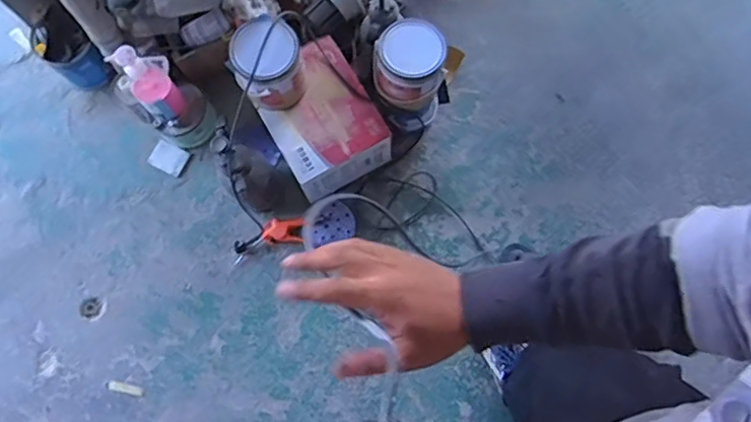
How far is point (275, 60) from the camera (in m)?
1.254
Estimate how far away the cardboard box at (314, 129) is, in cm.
143.8
